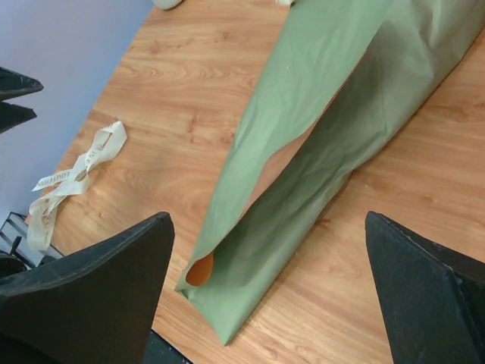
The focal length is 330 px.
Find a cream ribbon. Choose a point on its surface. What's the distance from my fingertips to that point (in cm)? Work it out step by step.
Where the fingertips would meet: pixel (256, 219), depth ≈ 14.9 cm
Cream ribbon: pixel (111, 136), depth ≈ 58.4 cm
Forward = object depth − fingertip depth = 58.4 − 14.9 = 43.5 cm
Right of the fingertips ≈ -28.0 cm
Down from the fingertips ≈ -9.6 cm
Total distance = √(forward² + right² + down²) = √(43.5² + (-28.0)² + (-9.6)²) = 52.6 cm
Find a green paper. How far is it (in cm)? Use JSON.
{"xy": [408, 38], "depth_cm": 32.5}
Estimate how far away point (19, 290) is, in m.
0.061
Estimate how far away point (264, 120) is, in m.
0.360
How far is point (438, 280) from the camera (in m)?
0.083
